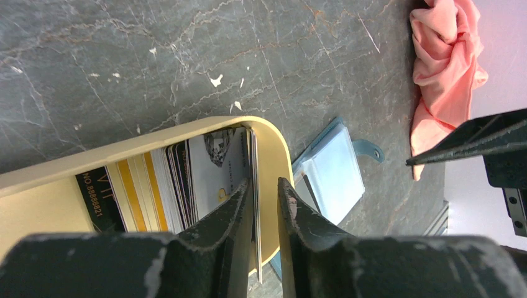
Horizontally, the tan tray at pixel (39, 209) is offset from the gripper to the left.
